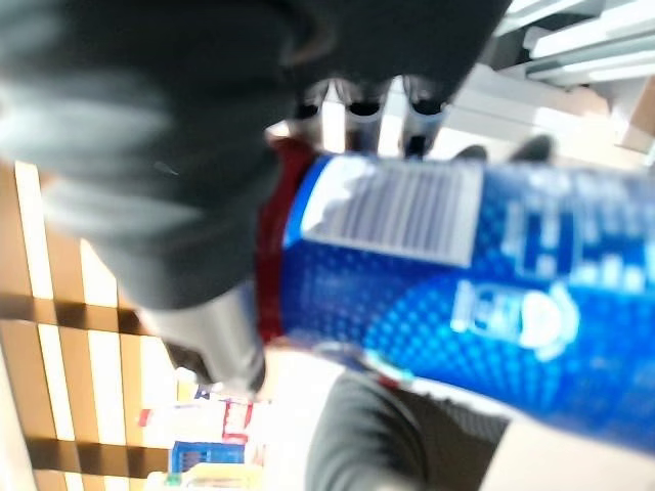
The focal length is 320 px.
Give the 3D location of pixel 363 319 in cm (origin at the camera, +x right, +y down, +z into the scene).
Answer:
(1.4, 1.5, 8.4)

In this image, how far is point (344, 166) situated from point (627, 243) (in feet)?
0.212

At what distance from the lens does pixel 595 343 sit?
0.065 m

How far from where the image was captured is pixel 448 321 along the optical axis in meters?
0.076

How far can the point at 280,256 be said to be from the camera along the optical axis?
88mm

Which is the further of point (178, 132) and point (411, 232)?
point (411, 232)

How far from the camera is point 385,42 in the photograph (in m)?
0.065

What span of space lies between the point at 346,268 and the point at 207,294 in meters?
0.035

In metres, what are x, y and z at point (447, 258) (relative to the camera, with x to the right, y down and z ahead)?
(0.031, -0.001, 0.074)

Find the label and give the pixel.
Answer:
[492,298]

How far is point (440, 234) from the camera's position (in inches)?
2.99

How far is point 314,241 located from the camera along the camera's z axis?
3.32 inches

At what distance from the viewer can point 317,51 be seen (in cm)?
6.3

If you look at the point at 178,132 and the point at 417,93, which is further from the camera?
the point at 417,93

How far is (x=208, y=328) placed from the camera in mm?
74

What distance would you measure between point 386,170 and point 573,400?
0.226 feet

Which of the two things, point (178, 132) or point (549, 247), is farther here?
point (549, 247)

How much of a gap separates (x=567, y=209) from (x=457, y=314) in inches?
1.29
